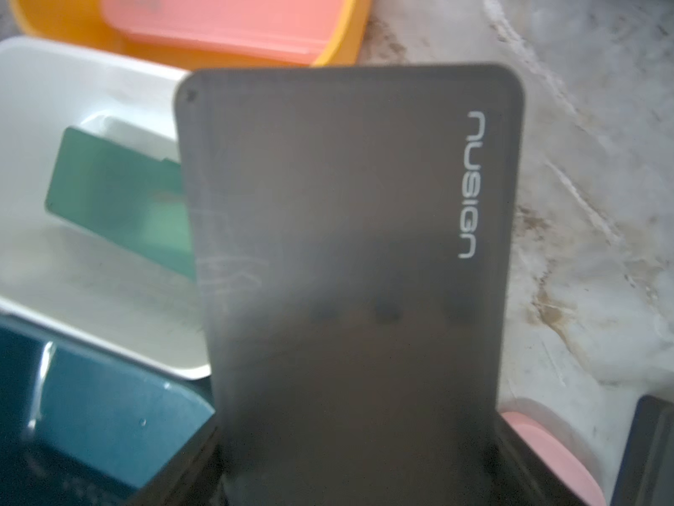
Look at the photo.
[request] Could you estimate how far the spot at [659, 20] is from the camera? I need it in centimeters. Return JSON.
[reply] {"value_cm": 17.4}
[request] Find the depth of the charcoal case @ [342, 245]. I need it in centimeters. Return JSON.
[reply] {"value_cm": 6.1}
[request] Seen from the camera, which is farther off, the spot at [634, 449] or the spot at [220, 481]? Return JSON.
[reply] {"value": "spot at [634, 449]"}
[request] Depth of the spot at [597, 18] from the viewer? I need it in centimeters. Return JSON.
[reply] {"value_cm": 18.2}
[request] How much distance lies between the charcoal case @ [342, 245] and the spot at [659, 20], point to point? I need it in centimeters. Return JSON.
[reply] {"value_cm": 28.2}
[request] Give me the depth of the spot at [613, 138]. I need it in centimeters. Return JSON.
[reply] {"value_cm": 17.8}
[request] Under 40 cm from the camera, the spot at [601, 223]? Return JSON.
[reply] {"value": true}
